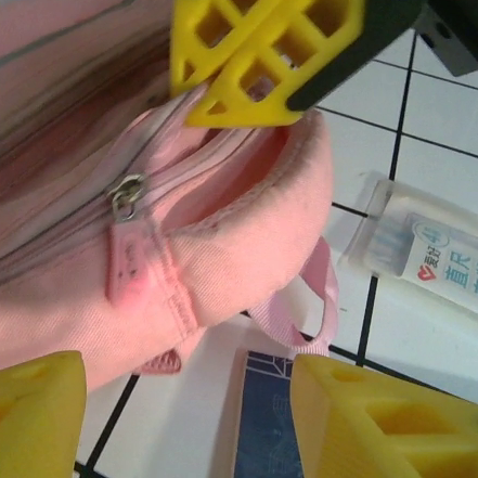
(1) Is the bag @ (35, 207) closest to the right or left edge of the photo?
Solution: Left
(2) If this picture were projected onto a translucent screen, which side would the bag @ (35, 207) be on for someone watching from behind it: right or left?
Solution: Right
